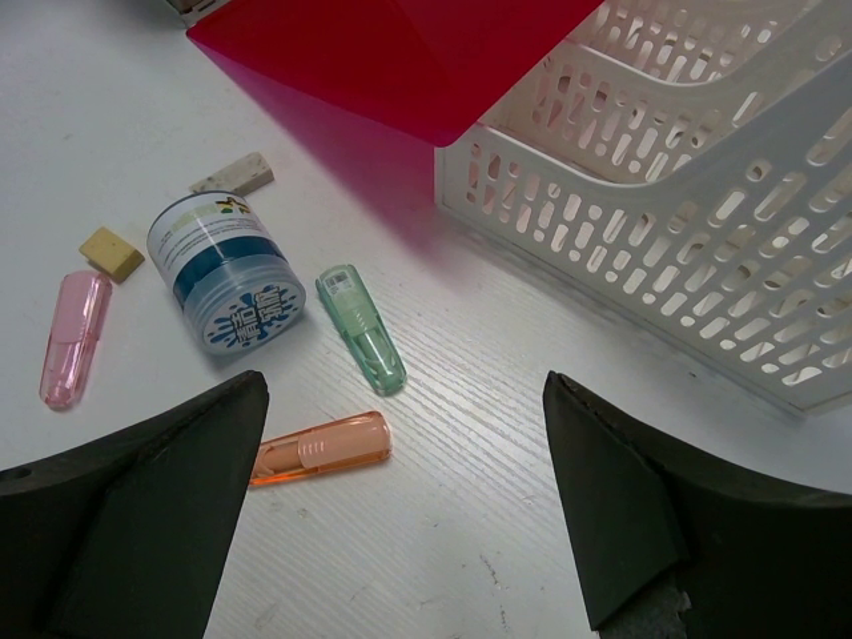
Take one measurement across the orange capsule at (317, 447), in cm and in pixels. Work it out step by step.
Real size: about 2.6 cm
Opposite edges: (313, 428), (323, 475)
Size in pixels = sqrt((323 - 313)^2 + (475 - 428)^2) = 48 px
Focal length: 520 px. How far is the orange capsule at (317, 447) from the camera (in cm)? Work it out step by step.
Depth = focal length * real size / size in pixels = 520 * 2.6 / 48 = 28.2 cm
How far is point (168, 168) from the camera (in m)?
0.372
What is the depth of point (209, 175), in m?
0.368
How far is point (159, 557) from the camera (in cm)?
9.2
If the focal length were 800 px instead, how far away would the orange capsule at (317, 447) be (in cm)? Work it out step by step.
Depth = focal length * real size / size in pixels = 800 * 2.6 / 48 = 43.3 cm
